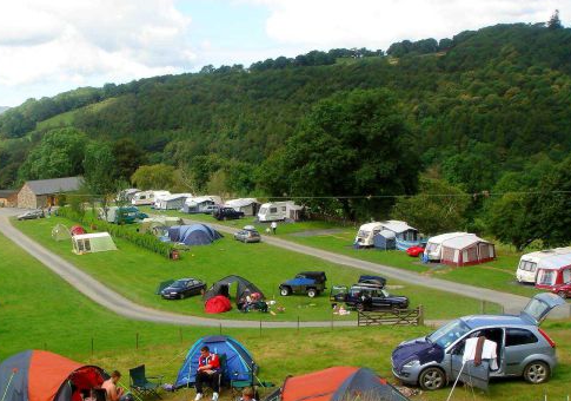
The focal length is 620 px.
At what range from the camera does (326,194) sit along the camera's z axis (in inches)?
2250

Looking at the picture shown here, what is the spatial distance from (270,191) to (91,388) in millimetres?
54352

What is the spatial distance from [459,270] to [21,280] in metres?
26.7

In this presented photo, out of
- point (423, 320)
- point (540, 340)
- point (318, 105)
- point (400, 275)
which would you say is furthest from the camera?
point (318, 105)

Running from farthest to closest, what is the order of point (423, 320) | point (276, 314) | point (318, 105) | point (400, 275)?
point (318, 105), point (400, 275), point (276, 314), point (423, 320)

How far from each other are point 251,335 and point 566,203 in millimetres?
24013

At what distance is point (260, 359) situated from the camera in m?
16.5

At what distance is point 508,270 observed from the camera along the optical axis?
121 feet

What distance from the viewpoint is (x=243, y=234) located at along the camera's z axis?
49.0 meters

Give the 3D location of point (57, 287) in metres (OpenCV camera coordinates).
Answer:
(-13.45, 5.09, 36.01)

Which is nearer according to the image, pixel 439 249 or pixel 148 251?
pixel 439 249

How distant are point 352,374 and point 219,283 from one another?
20.8 meters

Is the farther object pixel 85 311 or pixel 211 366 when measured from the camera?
pixel 85 311

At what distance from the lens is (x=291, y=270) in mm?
38488

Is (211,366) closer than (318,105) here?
Yes

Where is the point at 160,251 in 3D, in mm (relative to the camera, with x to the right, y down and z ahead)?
(-8995, 3690, 44418)

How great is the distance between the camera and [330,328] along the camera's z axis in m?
23.7

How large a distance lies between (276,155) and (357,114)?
1936cm

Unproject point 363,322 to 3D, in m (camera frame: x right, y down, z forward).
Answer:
(3.11, 4.88, 24.87)

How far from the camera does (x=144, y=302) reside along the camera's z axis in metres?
32.2

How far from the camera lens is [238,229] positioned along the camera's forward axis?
55952 mm

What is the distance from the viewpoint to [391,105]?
5750cm

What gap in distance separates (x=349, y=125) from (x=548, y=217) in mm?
21916
